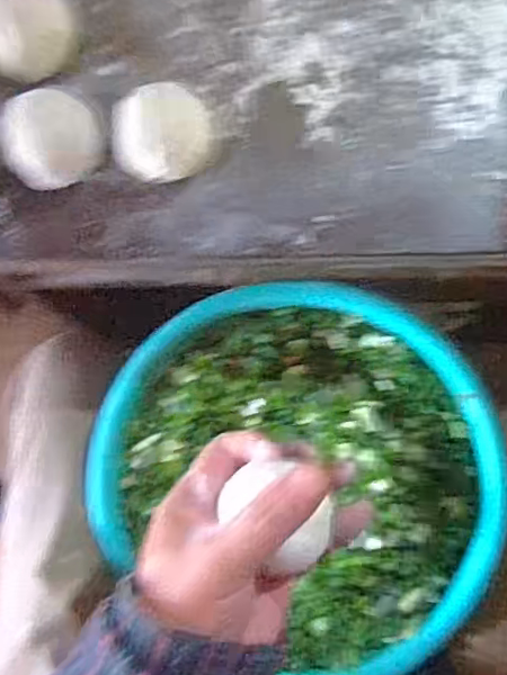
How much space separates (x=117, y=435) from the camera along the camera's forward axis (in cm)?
49.3

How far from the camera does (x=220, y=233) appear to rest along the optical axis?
379mm

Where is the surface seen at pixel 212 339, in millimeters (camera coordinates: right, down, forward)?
(-31, 2, 496)

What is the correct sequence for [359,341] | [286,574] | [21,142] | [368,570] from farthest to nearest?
[359,341] → [368,570] → [21,142] → [286,574]

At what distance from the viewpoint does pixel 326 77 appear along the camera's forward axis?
0.391 meters

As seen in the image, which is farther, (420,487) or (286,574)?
(420,487)

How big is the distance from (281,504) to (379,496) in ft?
0.667

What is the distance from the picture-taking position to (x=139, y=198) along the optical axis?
0.377 m

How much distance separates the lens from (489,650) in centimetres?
43.5

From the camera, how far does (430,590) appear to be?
452 mm

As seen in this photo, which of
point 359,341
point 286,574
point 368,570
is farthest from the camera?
point 359,341

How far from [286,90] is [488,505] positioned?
301mm

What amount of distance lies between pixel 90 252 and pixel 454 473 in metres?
0.288

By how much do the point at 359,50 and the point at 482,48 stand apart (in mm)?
71

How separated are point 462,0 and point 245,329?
249 millimetres

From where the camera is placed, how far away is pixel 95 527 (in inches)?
18.86

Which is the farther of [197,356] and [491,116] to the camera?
[197,356]

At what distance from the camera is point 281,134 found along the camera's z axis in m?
0.385

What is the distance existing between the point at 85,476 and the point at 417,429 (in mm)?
247

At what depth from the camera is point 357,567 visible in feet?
1.460

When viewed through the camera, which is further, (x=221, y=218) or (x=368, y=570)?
(x=368, y=570)

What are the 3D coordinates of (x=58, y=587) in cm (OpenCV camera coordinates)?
(-13.7, 17.6, 45.5)

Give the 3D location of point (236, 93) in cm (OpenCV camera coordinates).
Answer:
(-1.0, -13.9, 38.9)
